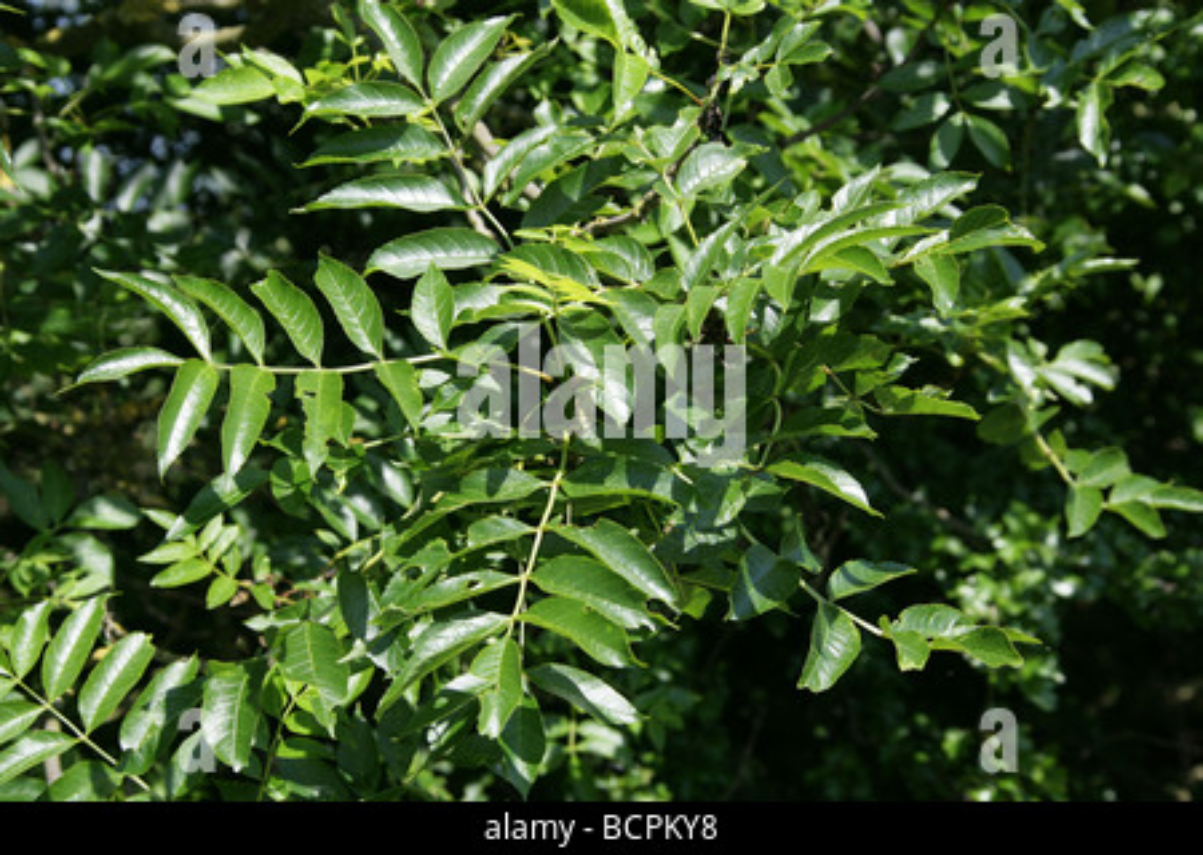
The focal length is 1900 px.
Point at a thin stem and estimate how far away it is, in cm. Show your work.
Location: (538, 543)
Endpoints: (509, 634), (568, 436)
Size in pixels = √((568 − 509)² + (634 − 436)²) = 207 px
True size ≈ 8.6 cm
Depth = focal length × true size / size in pixels = 1900 × 8.6 / 207 = 78.9 cm
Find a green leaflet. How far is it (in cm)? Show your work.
Location: (391, 196)
Endpoints: (303, 209), (461, 196)
Size in pixels = √((461 − 303)² + (209 − 196)²) = 159 px
True size ≈ 7.2 cm
Depth = focal length × true size / size in pixels = 1900 × 7.2 / 159 = 86.0 cm
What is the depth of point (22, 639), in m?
0.926
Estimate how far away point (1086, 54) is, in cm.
106.2
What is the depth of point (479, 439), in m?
0.853
